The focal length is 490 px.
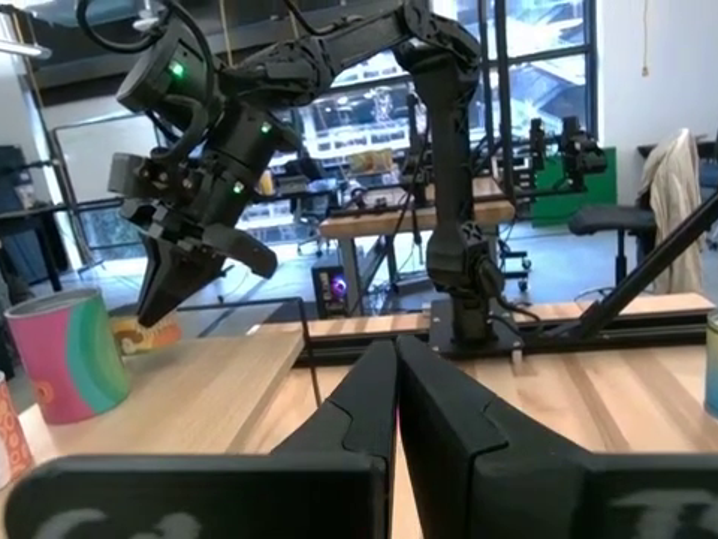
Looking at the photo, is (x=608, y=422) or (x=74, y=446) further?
(x=608, y=422)

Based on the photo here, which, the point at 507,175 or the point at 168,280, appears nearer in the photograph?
the point at 168,280

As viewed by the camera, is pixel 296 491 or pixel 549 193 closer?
pixel 296 491

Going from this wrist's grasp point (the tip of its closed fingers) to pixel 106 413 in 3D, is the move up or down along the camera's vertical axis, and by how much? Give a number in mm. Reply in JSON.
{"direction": "down", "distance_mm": 85}

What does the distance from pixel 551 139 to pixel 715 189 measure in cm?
200.6

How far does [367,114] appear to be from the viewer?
13.173 ft

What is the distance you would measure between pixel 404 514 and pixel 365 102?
12.869 ft

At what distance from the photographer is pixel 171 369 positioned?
1.344ft

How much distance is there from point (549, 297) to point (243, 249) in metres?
2.86

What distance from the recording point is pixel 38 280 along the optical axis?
3828 millimetres

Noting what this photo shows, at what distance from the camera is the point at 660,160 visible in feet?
7.38

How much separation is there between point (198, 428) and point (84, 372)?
10.1 cm

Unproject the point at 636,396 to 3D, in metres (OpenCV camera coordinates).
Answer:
(0.303, 0.138, 0.532)

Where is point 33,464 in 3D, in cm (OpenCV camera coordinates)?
(-20.7, 12.4, 29.8)

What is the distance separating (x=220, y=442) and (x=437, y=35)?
1.657 feet

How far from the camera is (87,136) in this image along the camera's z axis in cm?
453.6

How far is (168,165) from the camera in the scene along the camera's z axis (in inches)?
14.54

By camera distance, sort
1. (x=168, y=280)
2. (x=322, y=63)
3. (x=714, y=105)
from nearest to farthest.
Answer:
(x=168, y=280) < (x=322, y=63) < (x=714, y=105)

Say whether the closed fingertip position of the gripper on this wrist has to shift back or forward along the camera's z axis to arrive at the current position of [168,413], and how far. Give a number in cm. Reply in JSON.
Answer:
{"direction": "forward", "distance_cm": 22.5}

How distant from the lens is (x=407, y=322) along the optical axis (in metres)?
0.80

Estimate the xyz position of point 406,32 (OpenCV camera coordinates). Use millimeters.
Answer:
(53, -271, 556)

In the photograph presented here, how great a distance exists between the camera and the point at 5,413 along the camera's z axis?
28.5 cm

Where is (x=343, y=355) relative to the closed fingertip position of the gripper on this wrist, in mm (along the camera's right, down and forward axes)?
(-31, 105, 597)

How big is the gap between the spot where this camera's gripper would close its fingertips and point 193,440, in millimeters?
236

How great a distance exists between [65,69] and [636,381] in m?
5.30

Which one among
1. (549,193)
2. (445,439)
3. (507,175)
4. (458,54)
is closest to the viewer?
(445,439)

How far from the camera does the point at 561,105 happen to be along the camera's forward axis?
4.03 metres
